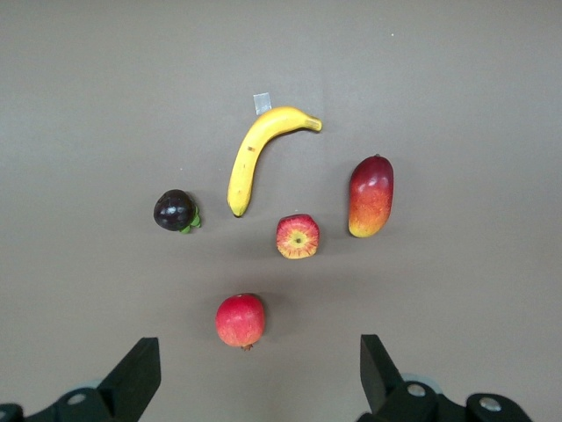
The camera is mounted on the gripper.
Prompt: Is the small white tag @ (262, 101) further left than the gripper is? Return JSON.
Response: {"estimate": true}

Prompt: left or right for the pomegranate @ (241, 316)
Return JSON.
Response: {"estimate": "left"}

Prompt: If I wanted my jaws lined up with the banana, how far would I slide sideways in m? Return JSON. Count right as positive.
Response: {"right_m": 0.004}

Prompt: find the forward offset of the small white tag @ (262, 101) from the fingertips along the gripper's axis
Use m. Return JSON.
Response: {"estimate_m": 0.372}

